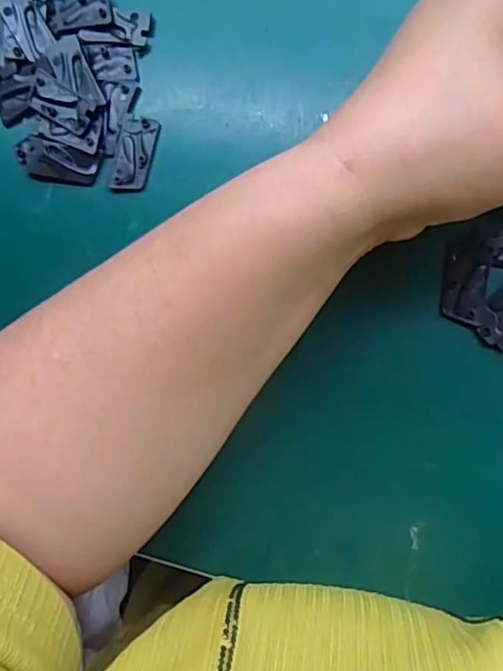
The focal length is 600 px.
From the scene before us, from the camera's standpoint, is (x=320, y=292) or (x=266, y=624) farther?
(x=320, y=292)

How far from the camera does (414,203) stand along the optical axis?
0.191m

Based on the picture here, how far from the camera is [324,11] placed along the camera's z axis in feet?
0.865

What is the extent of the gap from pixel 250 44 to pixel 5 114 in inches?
4.75

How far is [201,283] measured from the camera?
0.644 feet

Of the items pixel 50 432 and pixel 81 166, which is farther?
pixel 81 166

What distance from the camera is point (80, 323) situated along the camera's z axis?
0.676 feet

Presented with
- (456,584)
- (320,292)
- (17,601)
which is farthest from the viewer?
(456,584)

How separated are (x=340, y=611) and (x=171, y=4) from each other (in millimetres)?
263

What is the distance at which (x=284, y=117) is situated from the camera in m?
0.268

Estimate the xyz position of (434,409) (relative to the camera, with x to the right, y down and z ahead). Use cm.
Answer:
(7.8, 3.1, 25.6)

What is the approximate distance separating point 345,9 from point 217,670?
0.258 meters

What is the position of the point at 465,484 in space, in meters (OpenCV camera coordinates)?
(0.090, 0.063, 0.253)

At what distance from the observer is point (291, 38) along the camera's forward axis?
267mm

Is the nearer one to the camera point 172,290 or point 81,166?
point 172,290

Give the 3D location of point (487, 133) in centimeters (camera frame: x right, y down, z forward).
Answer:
(7.1, -6.1, 18.1)

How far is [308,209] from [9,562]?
5.88 inches

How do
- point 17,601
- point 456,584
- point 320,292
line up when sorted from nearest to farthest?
1. point 17,601
2. point 320,292
3. point 456,584

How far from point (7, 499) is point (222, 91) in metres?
0.192

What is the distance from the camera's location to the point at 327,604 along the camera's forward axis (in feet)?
0.655

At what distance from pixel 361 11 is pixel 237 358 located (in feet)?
0.536

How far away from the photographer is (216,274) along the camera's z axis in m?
0.195

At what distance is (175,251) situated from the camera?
19.9 cm
